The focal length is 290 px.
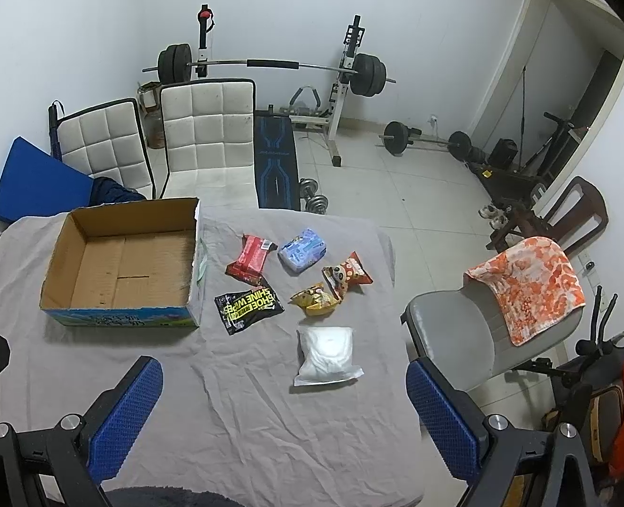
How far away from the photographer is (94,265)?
0.54m

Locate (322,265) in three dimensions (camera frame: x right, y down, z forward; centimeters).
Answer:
(2.3, 2.7, 64.8)

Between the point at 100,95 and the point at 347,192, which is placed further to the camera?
the point at 347,192

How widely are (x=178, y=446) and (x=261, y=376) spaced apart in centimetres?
20.1

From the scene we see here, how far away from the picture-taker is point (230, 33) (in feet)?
5.04

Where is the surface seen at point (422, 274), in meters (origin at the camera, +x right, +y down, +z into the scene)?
(0.643, 0.113, 1.612)

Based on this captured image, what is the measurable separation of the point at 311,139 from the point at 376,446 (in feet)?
7.18

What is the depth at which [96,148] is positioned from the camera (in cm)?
88.4

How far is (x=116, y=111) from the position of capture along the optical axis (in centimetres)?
82.8

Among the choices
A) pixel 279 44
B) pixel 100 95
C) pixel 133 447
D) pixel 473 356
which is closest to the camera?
pixel 133 447

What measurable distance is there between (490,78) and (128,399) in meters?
3.05

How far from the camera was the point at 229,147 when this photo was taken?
1.17 m

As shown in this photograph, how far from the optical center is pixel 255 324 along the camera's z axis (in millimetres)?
543

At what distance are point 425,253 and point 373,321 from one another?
4.171ft

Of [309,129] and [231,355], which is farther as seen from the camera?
[309,129]

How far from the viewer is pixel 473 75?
194.3 centimetres

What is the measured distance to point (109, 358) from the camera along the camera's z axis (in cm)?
43.3

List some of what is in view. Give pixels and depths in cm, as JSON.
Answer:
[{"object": "grey cloth", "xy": [239, 408], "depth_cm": 44.1}, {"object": "black wipes pack", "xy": [247, 308], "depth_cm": 55.4}, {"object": "empty open cardboard box", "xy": [120, 262], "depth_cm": 55.3}, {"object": "orange towel", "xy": [523, 284], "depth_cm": 83.6}]
